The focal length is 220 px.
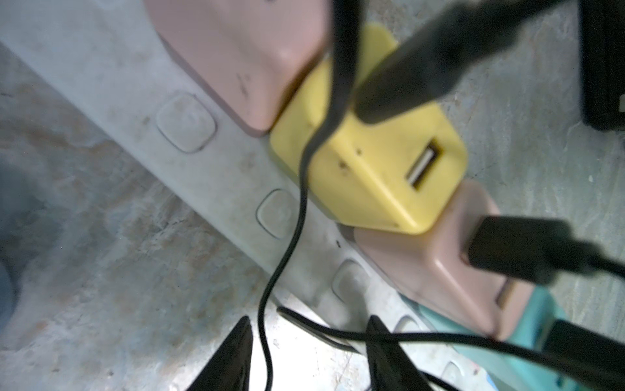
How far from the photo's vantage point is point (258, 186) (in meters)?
0.081

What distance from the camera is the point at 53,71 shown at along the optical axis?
0.065m

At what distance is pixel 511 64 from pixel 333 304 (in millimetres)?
229

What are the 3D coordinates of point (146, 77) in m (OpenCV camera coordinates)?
(-0.053, -0.037, 0.071)

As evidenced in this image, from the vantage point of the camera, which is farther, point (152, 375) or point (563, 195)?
point (563, 195)

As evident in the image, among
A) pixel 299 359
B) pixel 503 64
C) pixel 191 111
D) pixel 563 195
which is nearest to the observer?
pixel 191 111

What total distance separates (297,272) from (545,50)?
0.927 feet

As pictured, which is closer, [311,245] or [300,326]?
[311,245]

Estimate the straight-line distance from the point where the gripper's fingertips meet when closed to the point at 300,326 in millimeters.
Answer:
25

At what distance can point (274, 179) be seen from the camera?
0.082 meters

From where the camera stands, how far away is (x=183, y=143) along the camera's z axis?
7.3 centimetres

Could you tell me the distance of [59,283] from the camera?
0.085m

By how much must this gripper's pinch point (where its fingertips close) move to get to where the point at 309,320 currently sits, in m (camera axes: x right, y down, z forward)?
(0.000, 0.009, 0.019)

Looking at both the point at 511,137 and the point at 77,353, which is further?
the point at 511,137

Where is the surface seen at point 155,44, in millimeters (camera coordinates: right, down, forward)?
(-50, -48, 72)

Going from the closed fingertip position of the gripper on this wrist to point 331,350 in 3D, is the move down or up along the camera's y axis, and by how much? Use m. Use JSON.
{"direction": "down", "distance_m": 0.030}

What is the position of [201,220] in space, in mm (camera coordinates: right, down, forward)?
(-49, 9, 101)

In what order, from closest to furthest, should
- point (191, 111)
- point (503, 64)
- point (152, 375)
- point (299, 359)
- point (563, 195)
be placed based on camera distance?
point (191, 111), point (152, 375), point (299, 359), point (503, 64), point (563, 195)

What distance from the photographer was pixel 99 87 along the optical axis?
0.068 metres

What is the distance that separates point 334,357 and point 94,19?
0.169 meters

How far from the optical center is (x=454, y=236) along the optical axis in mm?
52

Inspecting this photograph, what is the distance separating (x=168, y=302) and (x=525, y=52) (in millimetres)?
306

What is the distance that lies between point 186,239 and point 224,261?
1.9cm

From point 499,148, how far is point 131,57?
234 mm

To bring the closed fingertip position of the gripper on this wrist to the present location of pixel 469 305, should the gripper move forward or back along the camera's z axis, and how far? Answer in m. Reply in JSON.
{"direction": "back", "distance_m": 0.040}

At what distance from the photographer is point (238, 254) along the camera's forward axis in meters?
0.107

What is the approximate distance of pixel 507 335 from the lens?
0.059m
